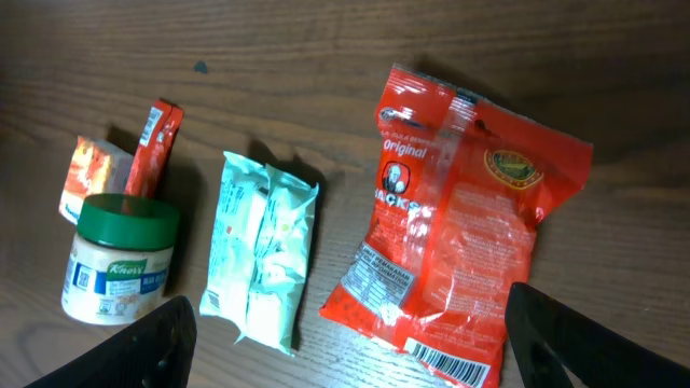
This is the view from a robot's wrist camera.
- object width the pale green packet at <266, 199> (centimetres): 7
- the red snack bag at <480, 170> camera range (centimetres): 17
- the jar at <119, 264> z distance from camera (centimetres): 24
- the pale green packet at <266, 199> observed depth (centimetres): 23
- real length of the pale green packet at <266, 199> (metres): 0.12
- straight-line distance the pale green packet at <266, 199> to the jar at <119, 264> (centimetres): 12
